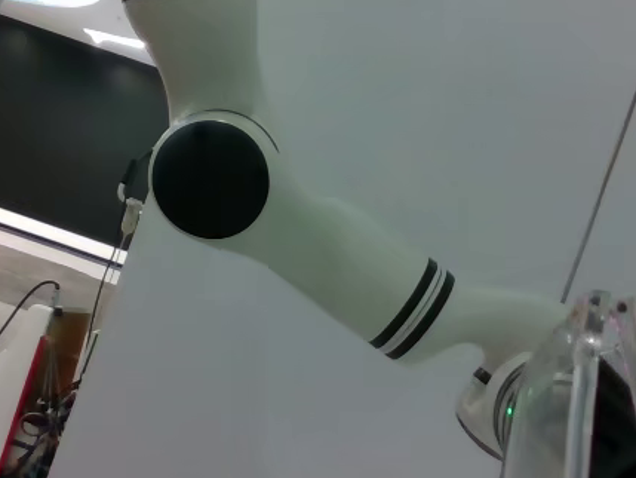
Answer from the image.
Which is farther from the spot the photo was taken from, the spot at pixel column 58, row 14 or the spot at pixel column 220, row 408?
spot at pixel column 58, row 14

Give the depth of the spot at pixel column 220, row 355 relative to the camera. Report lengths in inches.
31.4

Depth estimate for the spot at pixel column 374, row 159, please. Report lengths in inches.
30.8

